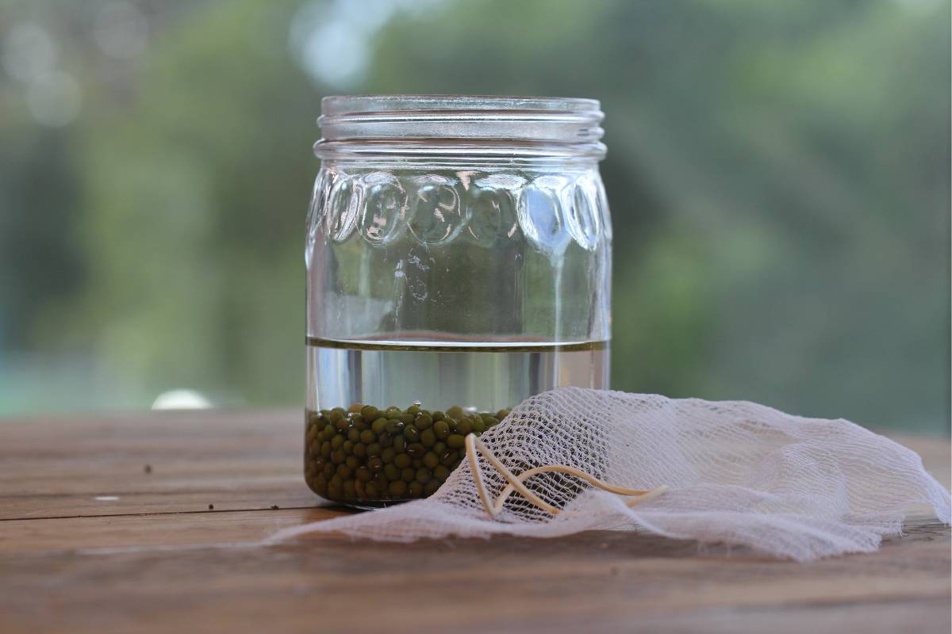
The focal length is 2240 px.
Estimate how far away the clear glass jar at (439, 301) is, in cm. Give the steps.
Endpoints: (426, 97), (426, 498)
True size ≈ 10.6 cm
Size in the image = 498 − 97 = 401 px
Distance = focal length × true size ÷ size in the image = 2240 × 10.6 ÷ 401 = 59.2 cm
